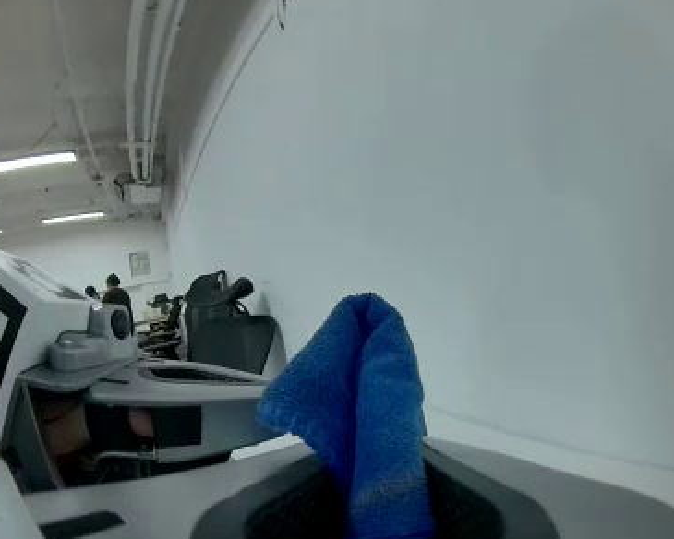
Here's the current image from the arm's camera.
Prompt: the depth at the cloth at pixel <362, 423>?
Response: 88 millimeters.

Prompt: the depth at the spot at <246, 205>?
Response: 1125 millimeters.

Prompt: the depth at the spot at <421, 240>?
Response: 466 millimeters.

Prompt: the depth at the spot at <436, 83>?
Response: 411 millimeters.

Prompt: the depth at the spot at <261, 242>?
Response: 1030 millimeters.

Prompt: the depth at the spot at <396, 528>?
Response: 58 millimeters.

